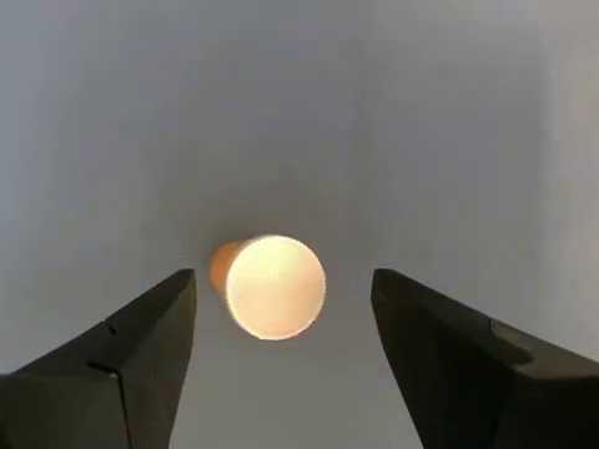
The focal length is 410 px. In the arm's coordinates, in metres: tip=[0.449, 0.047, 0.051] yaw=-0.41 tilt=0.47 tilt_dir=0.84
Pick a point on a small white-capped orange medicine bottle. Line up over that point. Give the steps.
Small white-capped orange medicine bottle: at (268, 286)
Going straight down, the gripper lands at: (295, 293)
Offset right in the picture ~ -0.008 m
Offset up in the picture ~ 0.002 m
Picture right, in the arm's axes = (cos(yaw), sin(yaw)) = (cos(-0.41), sin(-0.41)) = (0.917, -0.399)
Picture up, in the arm's axes = (-sin(yaw), cos(yaw)) = (0.399, 0.917)
Move = offset right * picture right + offset up * picture up = -0.008 * (0.917, -0.399) + 0.002 * (0.399, 0.917) = (-0.007, 0.005) m
New position = tip + move = (0.449, 0.047) + (-0.007, 0.005) = (0.442, 0.052) m
Length of the move = sqrt((-0.007)**2 + 0.005**2) = 0.009 m
Already lined up (within 0.02 m)? 0.009 < 0.02, so yes
